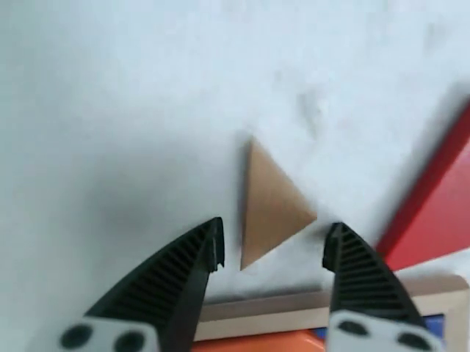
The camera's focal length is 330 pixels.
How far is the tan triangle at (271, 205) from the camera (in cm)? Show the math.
Real size ≈ 2.4 cm
Opposite edges: (246, 204), (311, 209)
Size in the image = √((311 - 246)² + (209 - 204)²) = 65 px
Depth = focal length · real size / size in the image = 330 · 2.4 / 65 = 12.2 cm
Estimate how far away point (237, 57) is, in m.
0.104
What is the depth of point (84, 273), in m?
0.137
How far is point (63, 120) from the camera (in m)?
0.113
